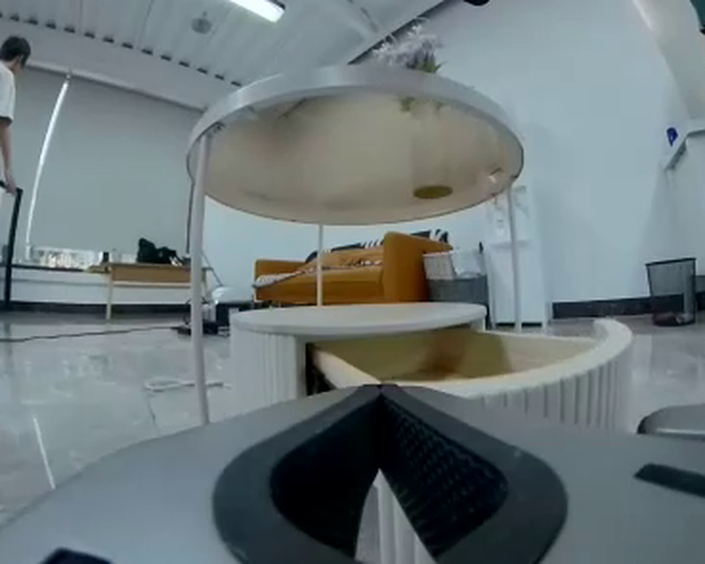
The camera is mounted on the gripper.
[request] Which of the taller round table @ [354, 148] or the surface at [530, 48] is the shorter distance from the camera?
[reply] The taller round table @ [354, 148].
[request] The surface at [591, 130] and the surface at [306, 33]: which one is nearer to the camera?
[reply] The surface at [591, 130].
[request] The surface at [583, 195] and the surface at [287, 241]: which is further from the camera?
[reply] The surface at [287, 241].
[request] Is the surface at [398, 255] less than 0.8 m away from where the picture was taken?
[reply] No.
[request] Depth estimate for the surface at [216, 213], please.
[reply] Around 3.0 m.
